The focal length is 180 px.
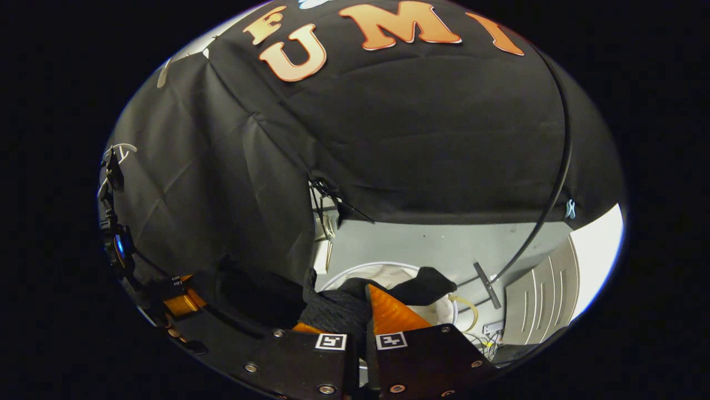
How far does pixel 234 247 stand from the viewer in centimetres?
67.5

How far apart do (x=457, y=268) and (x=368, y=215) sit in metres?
0.720

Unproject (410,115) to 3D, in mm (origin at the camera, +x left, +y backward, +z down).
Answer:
(-223, -620, -409)

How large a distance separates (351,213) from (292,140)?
704mm

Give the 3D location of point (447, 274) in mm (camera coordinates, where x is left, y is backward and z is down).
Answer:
(-508, -818, 447)

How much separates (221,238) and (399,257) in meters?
0.976

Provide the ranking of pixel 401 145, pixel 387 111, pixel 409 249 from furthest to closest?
1. pixel 409 249
2. pixel 401 145
3. pixel 387 111

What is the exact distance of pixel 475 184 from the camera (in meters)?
0.769

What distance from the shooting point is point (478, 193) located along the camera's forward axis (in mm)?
802

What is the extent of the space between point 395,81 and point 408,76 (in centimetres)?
5.8

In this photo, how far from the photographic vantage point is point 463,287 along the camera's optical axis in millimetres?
734

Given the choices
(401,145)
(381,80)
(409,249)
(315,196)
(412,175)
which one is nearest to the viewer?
(381,80)

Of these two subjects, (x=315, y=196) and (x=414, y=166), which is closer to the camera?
(x=414, y=166)

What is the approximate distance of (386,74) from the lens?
0.493m

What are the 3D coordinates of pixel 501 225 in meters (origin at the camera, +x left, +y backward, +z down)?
(-0.943, -0.855, 0.159)

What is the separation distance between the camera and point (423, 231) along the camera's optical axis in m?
1.074

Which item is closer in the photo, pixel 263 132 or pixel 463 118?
pixel 463 118

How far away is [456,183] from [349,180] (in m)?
0.606

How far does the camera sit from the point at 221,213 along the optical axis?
25.43 inches

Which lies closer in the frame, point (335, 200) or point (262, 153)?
point (262, 153)

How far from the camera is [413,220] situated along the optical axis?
111.3 cm

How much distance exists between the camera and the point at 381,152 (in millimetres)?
826

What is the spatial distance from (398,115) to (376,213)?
761 millimetres
